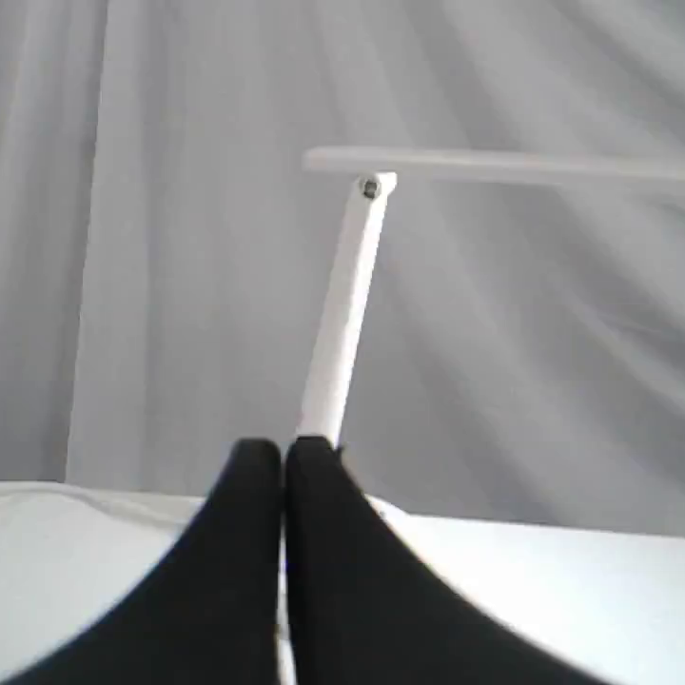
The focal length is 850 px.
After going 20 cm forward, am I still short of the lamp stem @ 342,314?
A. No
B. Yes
B
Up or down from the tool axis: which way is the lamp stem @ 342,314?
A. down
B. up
A
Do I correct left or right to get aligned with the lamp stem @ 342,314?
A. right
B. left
A
